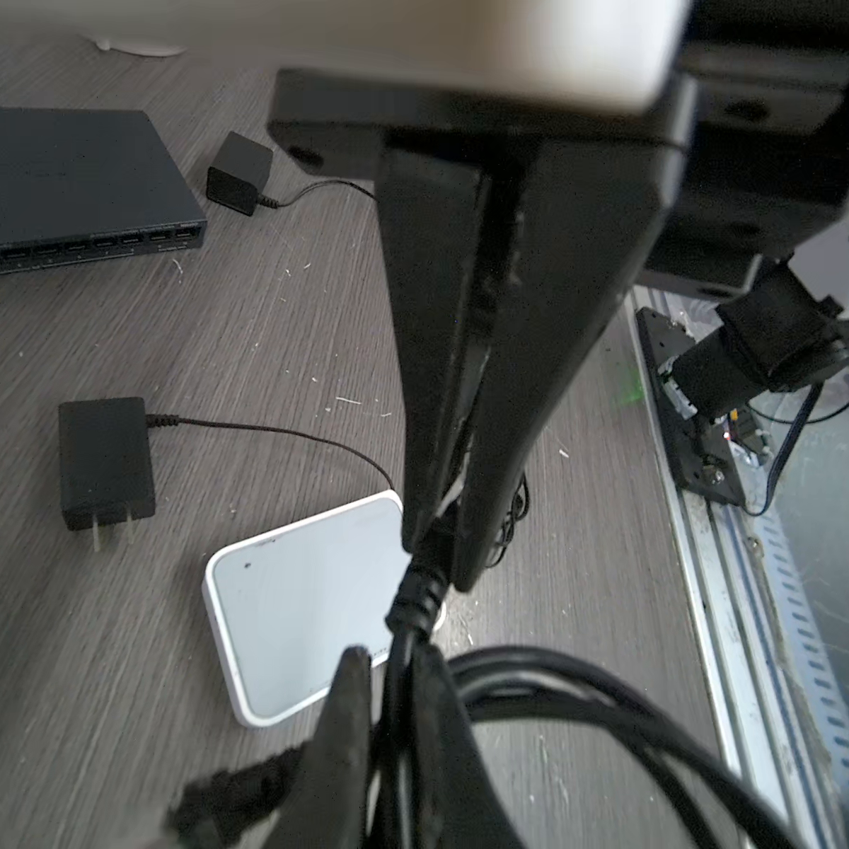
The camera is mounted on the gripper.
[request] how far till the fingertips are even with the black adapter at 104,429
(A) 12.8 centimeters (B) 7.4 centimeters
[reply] A
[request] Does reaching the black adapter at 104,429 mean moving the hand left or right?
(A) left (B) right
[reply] A
